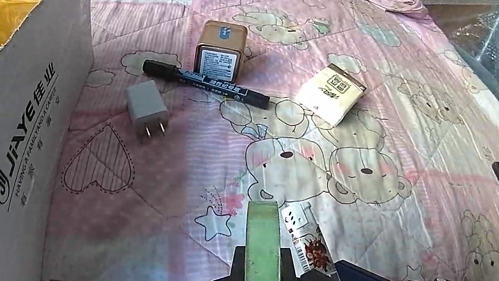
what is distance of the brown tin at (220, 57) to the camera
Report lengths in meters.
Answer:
0.265
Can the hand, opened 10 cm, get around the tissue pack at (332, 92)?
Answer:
Yes.
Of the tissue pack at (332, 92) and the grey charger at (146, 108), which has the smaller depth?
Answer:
grey charger
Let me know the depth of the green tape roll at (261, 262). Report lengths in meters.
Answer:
0.093
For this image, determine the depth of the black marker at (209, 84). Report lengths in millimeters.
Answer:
275
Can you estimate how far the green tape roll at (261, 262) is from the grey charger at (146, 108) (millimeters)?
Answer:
187
